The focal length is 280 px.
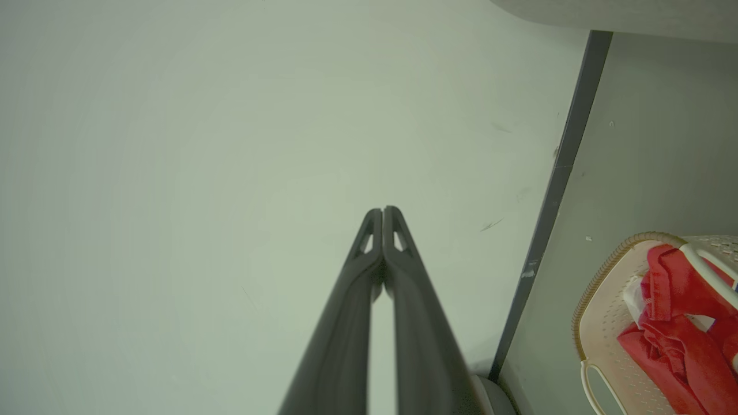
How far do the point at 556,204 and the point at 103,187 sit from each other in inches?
37.60

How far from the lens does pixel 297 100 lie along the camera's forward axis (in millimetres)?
476

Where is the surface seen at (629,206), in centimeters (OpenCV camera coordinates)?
(45.4, -0.2, 48.7)

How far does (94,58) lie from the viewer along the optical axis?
40.2cm

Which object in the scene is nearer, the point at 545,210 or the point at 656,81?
the point at 656,81

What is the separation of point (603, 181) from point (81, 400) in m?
1.78

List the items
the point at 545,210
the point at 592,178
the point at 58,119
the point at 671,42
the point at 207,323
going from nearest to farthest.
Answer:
the point at 671,42, the point at 58,119, the point at 592,178, the point at 545,210, the point at 207,323

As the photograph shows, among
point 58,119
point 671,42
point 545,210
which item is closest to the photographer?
point 671,42

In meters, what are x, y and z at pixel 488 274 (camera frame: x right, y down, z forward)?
(0.331, 0.187, 0.797)

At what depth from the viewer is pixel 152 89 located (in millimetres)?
438

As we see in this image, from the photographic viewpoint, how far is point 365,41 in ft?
1.43

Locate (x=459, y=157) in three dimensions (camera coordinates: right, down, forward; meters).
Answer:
(0.180, -0.100, 0.573)

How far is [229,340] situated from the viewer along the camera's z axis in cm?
85.5

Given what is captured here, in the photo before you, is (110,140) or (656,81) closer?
(656,81)

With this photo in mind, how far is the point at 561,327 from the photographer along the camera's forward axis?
0.72m

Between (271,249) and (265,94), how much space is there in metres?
0.35

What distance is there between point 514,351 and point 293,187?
94.9 cm

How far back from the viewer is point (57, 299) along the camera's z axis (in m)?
0.69

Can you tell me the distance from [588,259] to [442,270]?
324 millimetres

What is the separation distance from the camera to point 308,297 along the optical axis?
77.6 cm

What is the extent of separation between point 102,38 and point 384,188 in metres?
0.51

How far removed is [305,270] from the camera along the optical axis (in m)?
0.72

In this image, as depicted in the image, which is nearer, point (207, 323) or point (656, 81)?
point (656, 81)
